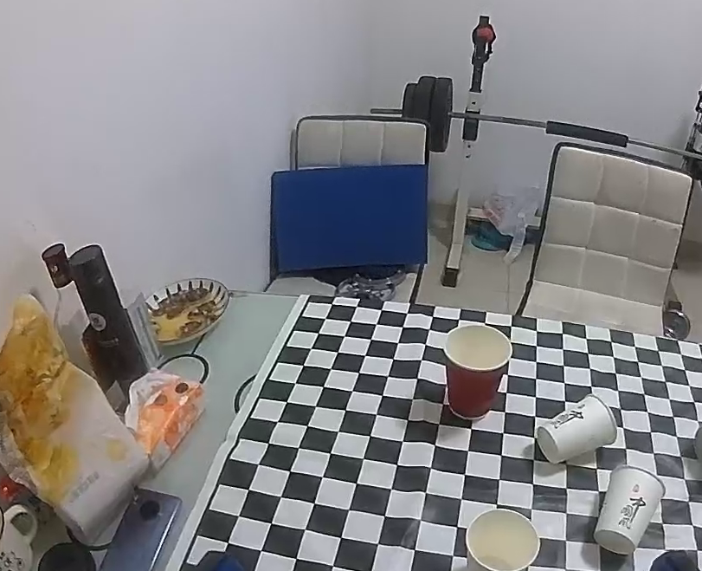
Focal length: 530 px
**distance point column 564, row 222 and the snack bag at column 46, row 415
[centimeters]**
131.7 centimeters

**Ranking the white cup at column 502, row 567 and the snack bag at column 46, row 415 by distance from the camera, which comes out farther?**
the snack bag

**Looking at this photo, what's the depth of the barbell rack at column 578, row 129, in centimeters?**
198.9 centimeters

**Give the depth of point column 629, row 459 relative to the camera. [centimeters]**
61.5 centimeters

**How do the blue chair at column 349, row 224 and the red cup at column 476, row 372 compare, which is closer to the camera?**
the red cup

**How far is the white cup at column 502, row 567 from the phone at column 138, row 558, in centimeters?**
42.8 centimeters

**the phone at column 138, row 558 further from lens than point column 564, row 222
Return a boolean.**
false

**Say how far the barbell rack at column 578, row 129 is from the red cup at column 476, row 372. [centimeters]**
173.1 centimeters

